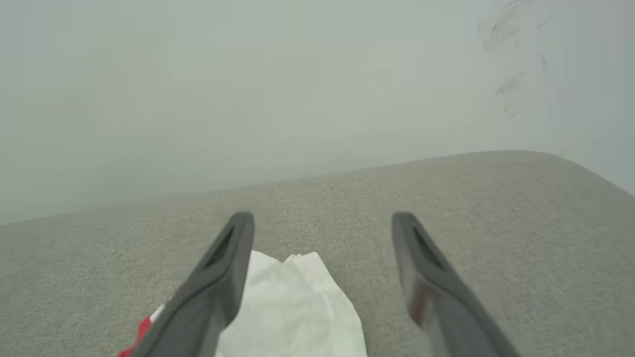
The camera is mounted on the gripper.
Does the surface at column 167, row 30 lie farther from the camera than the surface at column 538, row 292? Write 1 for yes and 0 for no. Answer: 1
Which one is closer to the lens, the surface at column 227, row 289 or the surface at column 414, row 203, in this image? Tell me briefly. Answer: The surface at column 227, row 289 is nearer.
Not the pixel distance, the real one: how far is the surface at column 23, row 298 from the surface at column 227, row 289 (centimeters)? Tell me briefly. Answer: 28.8 cm or so.
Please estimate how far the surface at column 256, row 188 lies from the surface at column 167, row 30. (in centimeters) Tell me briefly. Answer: 28.1 cm
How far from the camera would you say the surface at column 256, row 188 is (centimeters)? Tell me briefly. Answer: Depth: 39.6 cm.
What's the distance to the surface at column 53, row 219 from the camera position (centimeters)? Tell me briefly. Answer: Maybe 41.3 cm.
